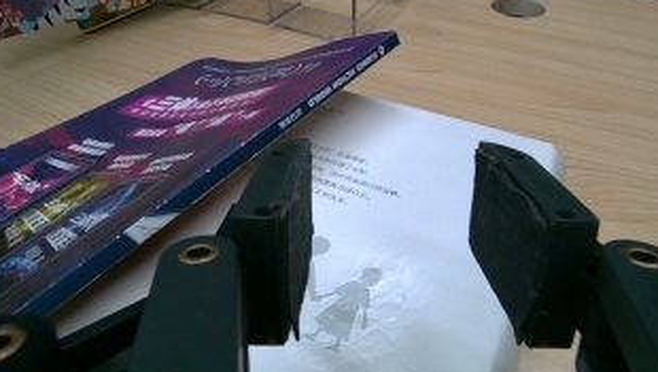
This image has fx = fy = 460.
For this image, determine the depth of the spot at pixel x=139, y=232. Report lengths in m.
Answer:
About 0.145m.
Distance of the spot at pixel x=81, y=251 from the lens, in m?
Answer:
About 0.146m.
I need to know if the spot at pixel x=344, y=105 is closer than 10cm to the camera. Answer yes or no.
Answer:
No.
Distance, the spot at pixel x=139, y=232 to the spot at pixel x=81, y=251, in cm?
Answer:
About 1.9cm.
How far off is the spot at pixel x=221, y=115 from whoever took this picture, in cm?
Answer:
About 22.6cm.
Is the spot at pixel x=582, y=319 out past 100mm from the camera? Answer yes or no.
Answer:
No.
